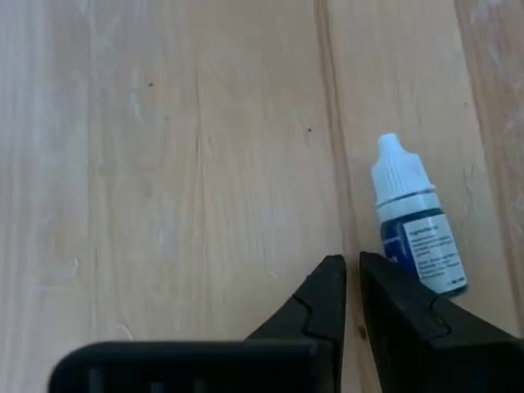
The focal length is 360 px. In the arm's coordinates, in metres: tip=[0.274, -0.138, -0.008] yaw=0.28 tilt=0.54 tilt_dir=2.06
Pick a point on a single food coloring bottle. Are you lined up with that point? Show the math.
Single food coloring bottle: at (415, 223)
Where the gripper would land: (349, 262)
Offset right in the picture ~ 0.019 m
Offset up in the picture ~ 0.010 m
Picture right, in the arm's axes = (cos(yaw), sin(yaw)) = (cos(0.28), sin(0.28)) = (0.961, 0.276)
Picture up, in the arm's axes = (-sin(yaw), cos(yaw)) = (-0.276, 0.961)
Move = offset right * picture right + offset up * picture up = 0.019 * (0.961, 0.276) + 0.010 * (-0.276, 0.961) = (0.015, 0.015) m
Goal = tip + move = (0.274, -0.138) + (0.015, 0.015) = (0.289, -0.123) m
Length of the move = sqrt(0.015**2 + 0.015**2) = 0.021 m
Lined up (within 0.02 m)? 0.021 >= 0.02, so no
